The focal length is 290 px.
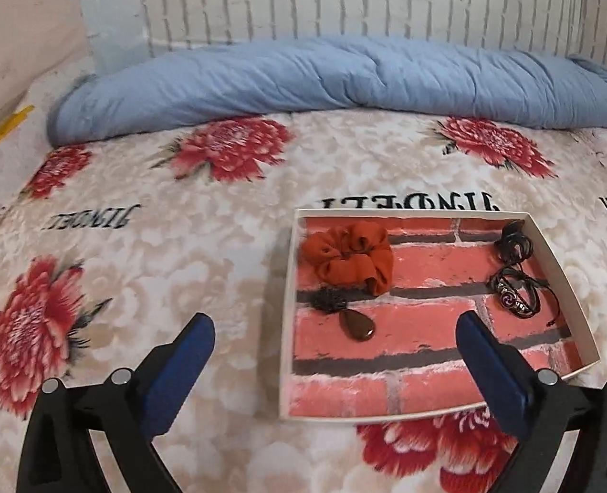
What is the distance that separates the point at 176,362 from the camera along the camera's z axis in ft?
0.285

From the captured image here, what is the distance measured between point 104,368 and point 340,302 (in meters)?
0.274

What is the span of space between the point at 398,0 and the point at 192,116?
800 millimetres

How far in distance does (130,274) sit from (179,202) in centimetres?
14.8

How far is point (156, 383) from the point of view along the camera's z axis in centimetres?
7.2

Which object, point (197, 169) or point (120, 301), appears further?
point (197, 169)

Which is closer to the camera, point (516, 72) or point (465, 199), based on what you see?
point (465, 199)

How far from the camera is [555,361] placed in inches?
8.42

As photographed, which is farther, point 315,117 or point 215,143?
point 315,117

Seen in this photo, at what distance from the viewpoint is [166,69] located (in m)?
0.633

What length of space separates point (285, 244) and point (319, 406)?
0.198 metres

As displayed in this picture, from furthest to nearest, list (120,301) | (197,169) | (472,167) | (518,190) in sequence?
1. (197,169)
2. (472,167)
3. (518,190)
4. (120,301)

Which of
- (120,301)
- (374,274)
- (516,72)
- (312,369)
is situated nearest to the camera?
(312,369)

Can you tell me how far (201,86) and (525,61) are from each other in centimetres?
92.6

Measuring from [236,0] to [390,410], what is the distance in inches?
45.68

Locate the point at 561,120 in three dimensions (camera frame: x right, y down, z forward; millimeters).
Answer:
(724, -356, 537)

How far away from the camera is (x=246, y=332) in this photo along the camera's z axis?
28.3 cm

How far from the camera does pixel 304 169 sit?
18.79 inches

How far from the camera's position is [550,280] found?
0.907 ft

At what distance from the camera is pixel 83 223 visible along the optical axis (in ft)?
1.391

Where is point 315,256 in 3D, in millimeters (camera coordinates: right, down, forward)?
(12, 10, 311)

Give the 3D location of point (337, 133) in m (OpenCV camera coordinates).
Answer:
(0.065, -0.227, 0.560)

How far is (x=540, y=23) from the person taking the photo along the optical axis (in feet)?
2.081
